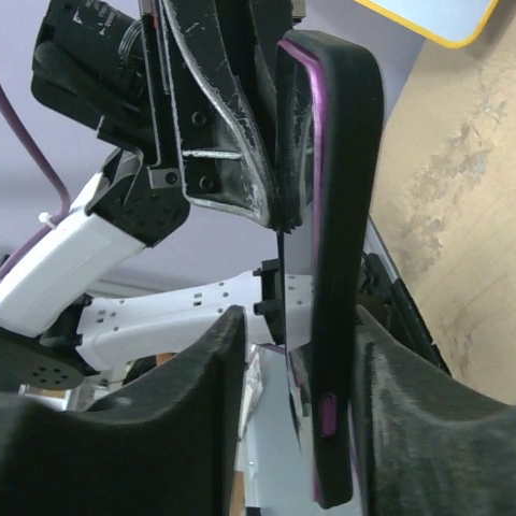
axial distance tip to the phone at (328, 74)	0.005 m
